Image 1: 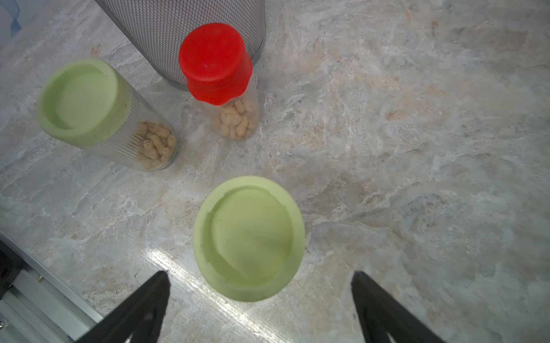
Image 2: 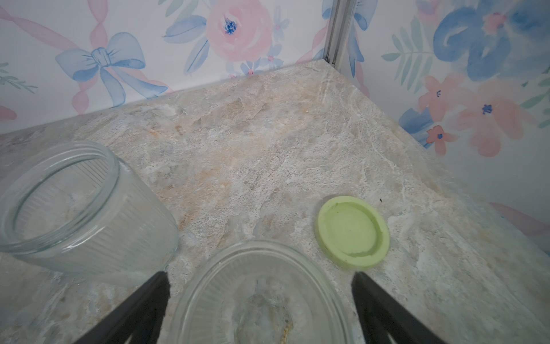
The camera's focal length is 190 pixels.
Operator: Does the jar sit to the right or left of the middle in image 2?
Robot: left
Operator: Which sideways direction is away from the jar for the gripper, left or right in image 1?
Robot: right
